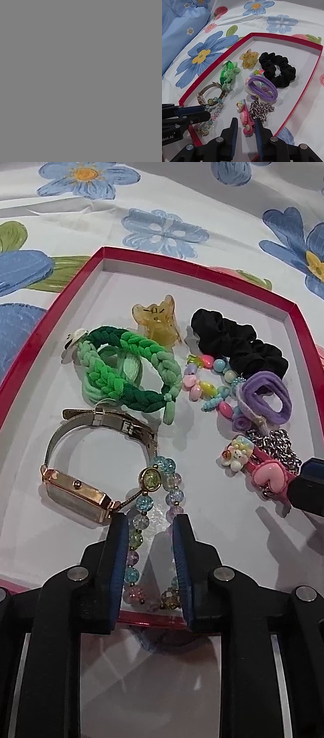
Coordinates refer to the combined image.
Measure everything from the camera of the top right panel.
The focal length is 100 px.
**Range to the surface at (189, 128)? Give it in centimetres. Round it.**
15 centimetres

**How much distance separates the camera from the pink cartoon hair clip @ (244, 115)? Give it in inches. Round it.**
5 inches

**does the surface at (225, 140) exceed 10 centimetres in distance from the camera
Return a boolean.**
False

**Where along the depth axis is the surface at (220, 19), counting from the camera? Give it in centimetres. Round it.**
46 centimetres

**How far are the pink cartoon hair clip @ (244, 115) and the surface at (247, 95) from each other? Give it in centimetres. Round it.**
5 centimetres

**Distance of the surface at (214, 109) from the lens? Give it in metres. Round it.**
0.18 metres

